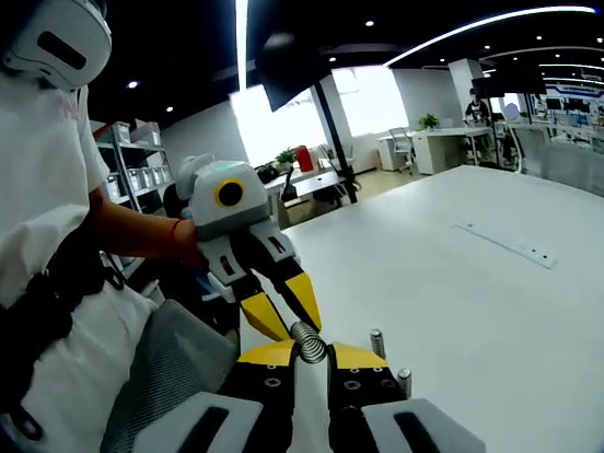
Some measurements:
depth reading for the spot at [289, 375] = 7.5 centimetres.
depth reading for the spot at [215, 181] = 18.8 centimetres.
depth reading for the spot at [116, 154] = 150.9 centimetres.
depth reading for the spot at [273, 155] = 419.8 centimetres.
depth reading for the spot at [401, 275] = 42.4 centimetres.
